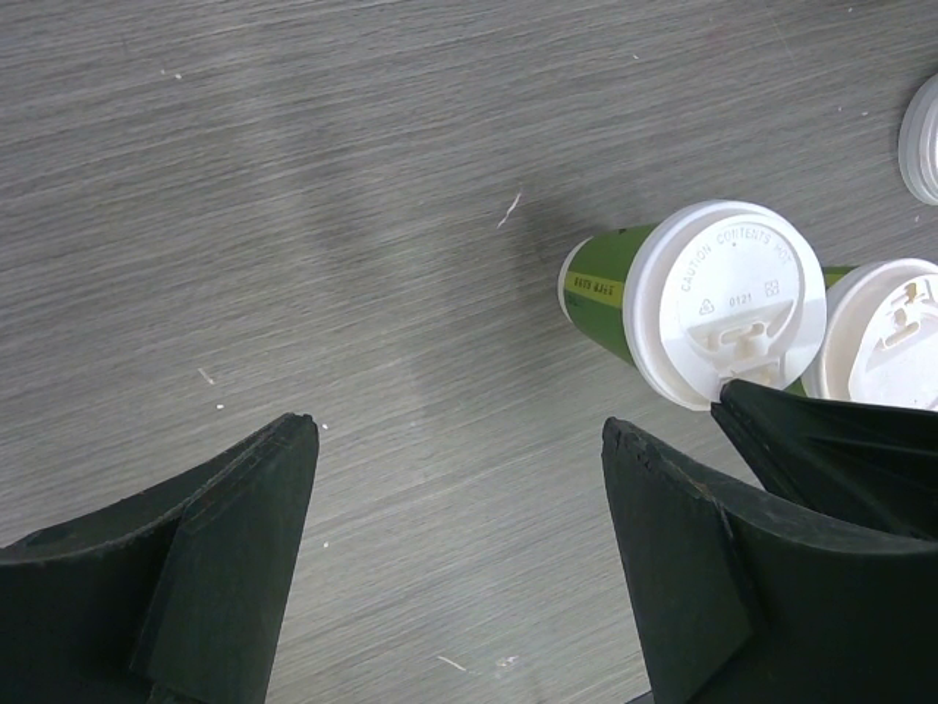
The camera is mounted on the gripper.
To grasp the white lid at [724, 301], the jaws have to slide right.
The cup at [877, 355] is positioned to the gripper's right.
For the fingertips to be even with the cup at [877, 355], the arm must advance 8.7 cm.
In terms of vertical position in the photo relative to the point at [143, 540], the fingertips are further up.
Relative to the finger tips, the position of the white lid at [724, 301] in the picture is higher.
